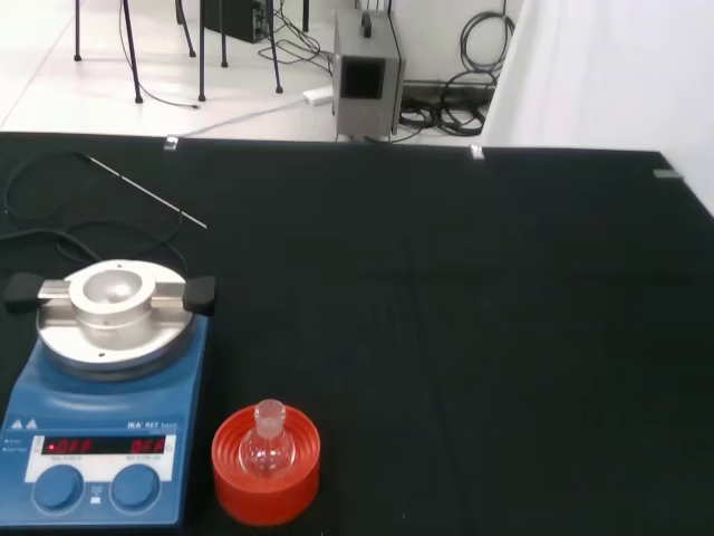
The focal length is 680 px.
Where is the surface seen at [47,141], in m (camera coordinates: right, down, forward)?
(-0.477, -0.195, 1.049)

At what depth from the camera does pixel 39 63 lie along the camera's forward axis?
277.9cm

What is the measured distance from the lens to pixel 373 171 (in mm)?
1070

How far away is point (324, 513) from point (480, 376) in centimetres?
23.9

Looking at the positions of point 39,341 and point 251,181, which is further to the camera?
point 251,181

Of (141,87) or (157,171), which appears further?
(141,87)

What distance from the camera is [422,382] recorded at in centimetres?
73.7

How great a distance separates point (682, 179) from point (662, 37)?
27.5cm

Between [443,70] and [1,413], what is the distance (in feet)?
7.92

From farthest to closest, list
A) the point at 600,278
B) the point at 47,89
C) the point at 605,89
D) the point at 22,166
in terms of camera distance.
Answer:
the point at 47,89
the point at 605,89
the point at 22,166
the point at 600,278

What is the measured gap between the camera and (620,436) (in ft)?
2.32

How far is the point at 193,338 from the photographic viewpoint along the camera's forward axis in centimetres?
67.9

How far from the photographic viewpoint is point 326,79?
292.2 centimetres

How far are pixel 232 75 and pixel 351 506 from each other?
2527mm

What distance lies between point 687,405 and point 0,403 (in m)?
0.71

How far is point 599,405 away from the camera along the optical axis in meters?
0.73

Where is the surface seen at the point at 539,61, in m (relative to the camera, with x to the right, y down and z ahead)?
(0.451, -0.522, 1.730)

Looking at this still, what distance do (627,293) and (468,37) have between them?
6.704ft

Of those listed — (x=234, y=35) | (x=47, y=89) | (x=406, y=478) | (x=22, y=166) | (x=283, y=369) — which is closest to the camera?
(x=406, y=478)

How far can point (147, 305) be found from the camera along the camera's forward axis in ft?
2.09

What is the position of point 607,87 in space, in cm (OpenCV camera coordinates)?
(50.4, -37.0, 140.2)

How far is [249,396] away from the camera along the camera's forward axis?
702mm
